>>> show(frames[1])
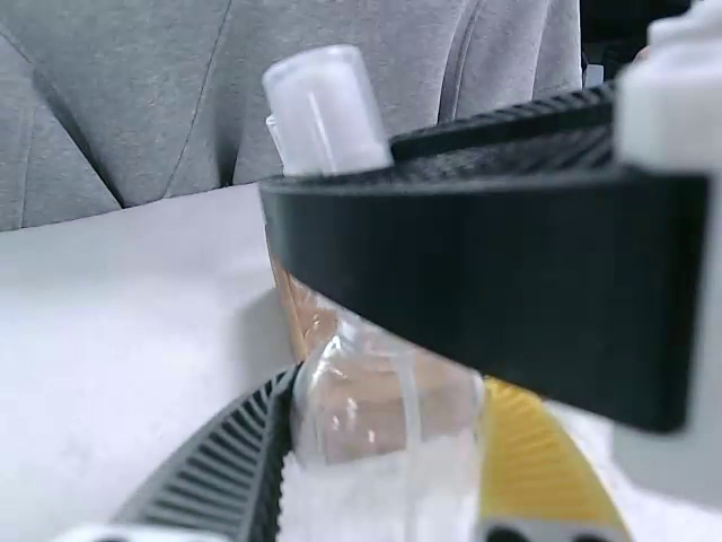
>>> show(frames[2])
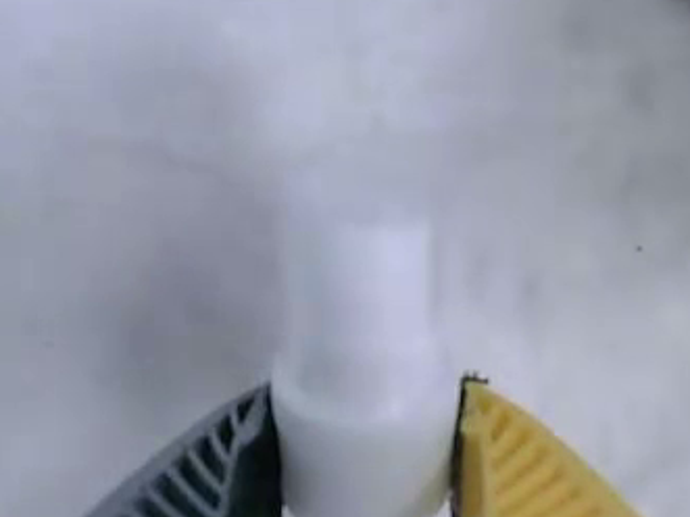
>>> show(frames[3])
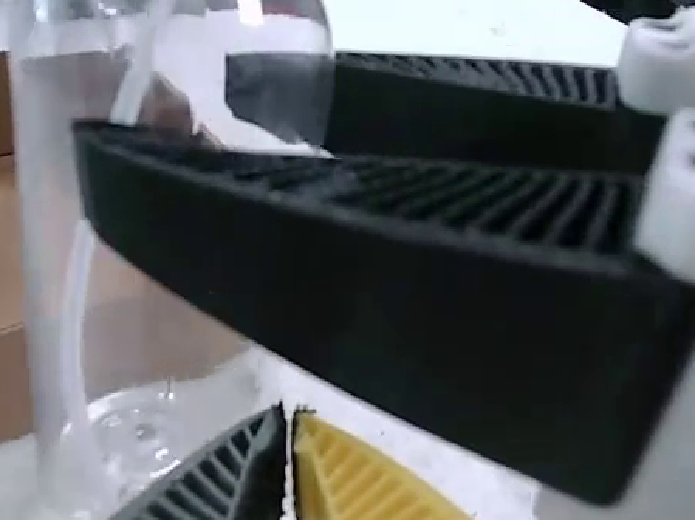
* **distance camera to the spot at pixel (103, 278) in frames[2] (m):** 0.14
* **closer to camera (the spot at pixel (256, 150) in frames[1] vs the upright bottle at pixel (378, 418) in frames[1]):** upright bottle at pixel (378, 418) in frames[1]
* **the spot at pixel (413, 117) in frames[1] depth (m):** 0.53
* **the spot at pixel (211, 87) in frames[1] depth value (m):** 0.45
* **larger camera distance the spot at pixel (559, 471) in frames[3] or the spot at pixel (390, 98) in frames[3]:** spot at pixel (390, 98) in frames[3]
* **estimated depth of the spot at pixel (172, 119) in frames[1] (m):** 0.46
